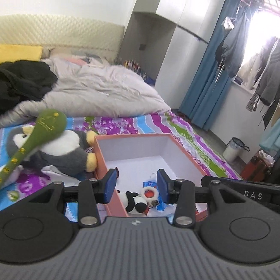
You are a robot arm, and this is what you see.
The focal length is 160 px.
Q1. How much distance separates the camera from the spot at (259, 135)?
A) 178.0 centimetres
B) 365.7 centimetres
A1. A) 178.0 centimetres

Q2. How much distance separates the camera from the small panda plush at (135, 201)?
A) 42.0 centimetres
B) 91.1 centimetres
C) 19.3 centimetres
D) 197.7 centimetres
A2. A) 42.0 centimetres

Q3. How much distance separates the camera from the spot at (90, 102)?
A) 36.1 centimetres
B) 71.9 centimetres
C) 18.2 centimetres
A3. B) 71.9 centimetres

Q4. How much distance separates the camera from the yellow pillow at (14, 55)?
A) 214.4 centimetres
B) 109.0 centimetres
A4. B) 109.0 centimetres

Q5. How much distance separates the camera from the long green plush at (50, 122)?
A) 25.0 centimetres
B) 43.1 centimetres
A5. B) 43.1 centimetres

Q6. How much distance separates the camera from the spot at (248, 222)?
A) 10.8 centimetres
B) 5.0 centimetres
A6. B) 5.0 centimetres

Q7. Ranking the orange box at (99, 151) and the white bin at (234, 148) by distance from the camera, which comes out farther?
A) the white bin
B) the orange box
A7. A) the white bin

Q8. I need to know if the spot at (12, 80) is closer than 30 centimetres to the camera.
A) No
B) Yes
A8. A) No

